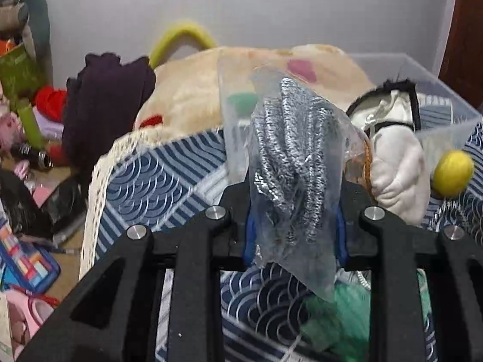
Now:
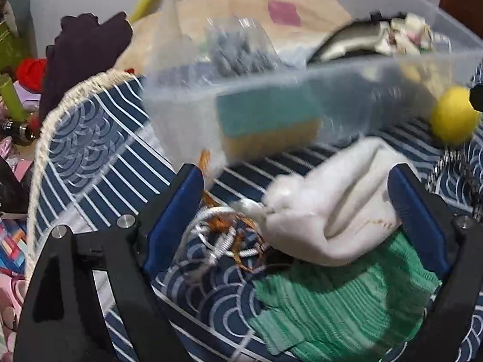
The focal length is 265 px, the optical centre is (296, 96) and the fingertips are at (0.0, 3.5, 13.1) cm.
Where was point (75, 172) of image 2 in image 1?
[136, 217]
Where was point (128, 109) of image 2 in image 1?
[183, 165]
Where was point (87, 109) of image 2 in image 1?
[143, 162]
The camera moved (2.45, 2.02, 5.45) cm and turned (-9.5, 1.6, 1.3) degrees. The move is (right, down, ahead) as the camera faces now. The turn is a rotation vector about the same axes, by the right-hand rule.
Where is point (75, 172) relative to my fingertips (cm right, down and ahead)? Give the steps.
Same point in image 1: (136, 217)
Lens distortion: too large to triangulate
Depth ≈ 14.2 cm
Right of the camera ≈ -16.8 cm
Down from the camera ≈ 5.8 cm
Offset = (right, down, depth) − fingertips = (-16.8, 5.8, 14.2) − (0.0, 3.5, 13.1) = (-16.8, 2.3, 1.1) cm
Between the fingers? no
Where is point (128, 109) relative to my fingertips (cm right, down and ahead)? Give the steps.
Same point in image 1: (183, 165)
Lens distortion: too large to triangulate
Depth ≈ 19.4 cm
Right of the camera ≈ -14.4 cm
Down from the camera ≈ 1.1 cm
Offset = (right, down, depth) − fingertips = (-14.4, 1.1, 19.4) − (0.0, 3.5, 13.1) = (-14.4, -2.4, 6.3) cm
Between the fingers? no
